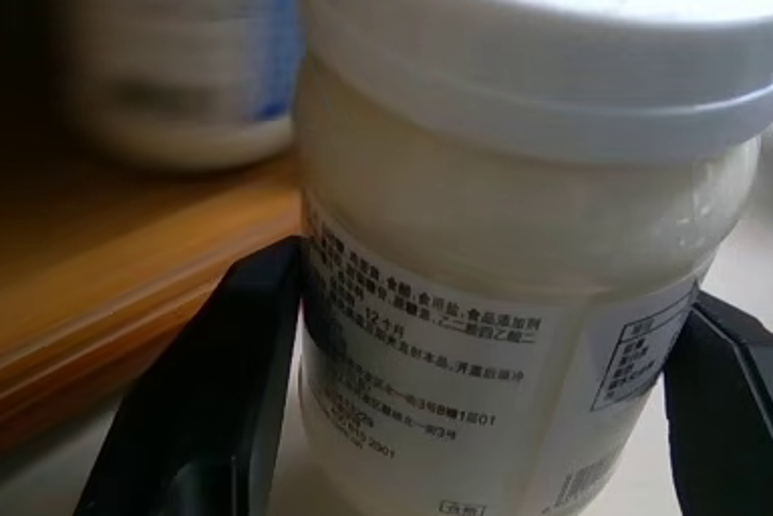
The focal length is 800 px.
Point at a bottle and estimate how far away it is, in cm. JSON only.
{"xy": [536, 178], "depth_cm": 7.0}
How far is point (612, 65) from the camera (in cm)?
6.1
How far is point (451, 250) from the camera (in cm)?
7.6
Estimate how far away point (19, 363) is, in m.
0.126
